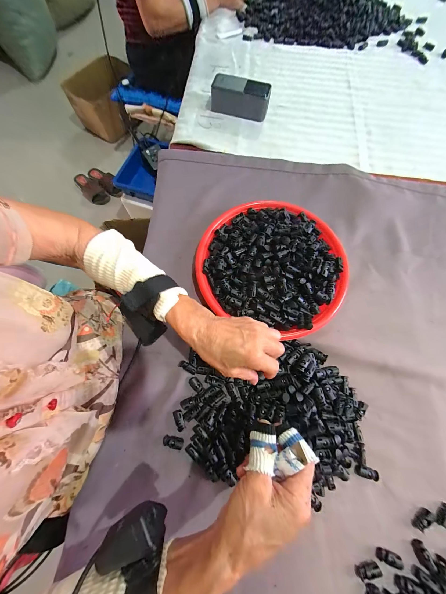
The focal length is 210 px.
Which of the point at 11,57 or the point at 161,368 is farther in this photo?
the point at 11,57

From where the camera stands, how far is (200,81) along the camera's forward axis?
55.7 centimetres

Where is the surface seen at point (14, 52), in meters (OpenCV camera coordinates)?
(-1.193, -1.396, 1.218)

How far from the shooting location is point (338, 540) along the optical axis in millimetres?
286

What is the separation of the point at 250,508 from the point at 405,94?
916mm

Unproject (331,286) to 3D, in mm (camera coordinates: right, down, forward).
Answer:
(180, -17, 352)

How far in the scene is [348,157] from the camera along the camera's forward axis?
0.48 meters

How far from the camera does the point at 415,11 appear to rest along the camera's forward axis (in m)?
0.64

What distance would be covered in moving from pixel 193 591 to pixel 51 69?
216.1cm

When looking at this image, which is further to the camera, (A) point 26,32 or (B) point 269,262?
(A) point 26,32

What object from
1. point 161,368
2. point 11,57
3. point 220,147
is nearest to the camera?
point 161,368

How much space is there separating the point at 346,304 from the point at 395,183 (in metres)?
0.30

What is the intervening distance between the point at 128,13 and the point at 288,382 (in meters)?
1.16

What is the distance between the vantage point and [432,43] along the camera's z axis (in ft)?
1.98

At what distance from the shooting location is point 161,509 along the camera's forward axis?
218 millimetres

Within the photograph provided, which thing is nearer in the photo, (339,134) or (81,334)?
(81,334)

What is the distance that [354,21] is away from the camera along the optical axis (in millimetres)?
595

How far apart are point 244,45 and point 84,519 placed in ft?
3.60

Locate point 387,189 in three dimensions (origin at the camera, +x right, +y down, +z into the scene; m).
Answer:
(0.344, -0.226, 0.446)

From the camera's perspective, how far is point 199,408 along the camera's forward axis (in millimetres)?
320

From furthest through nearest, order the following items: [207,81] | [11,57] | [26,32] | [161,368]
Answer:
[11,57] > [26,32] > [207,81] > [161,368]

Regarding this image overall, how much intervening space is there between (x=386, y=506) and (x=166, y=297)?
41.2cm

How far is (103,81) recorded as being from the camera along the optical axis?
3.202ft
